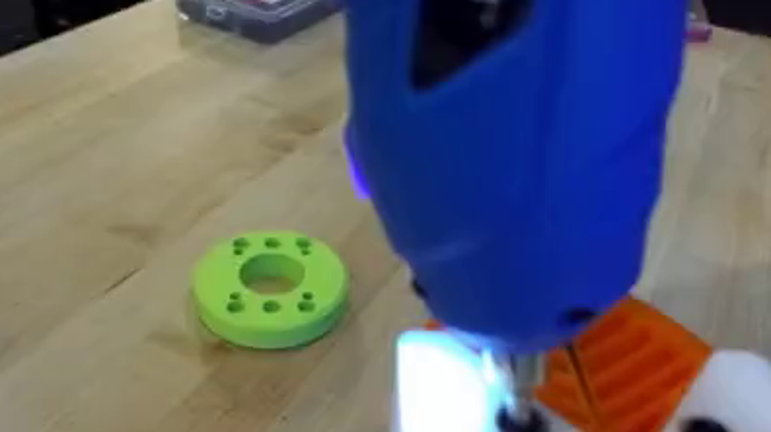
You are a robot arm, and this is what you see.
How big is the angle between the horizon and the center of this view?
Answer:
around 35 deg
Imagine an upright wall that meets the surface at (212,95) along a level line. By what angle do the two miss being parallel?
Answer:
around 90 deg
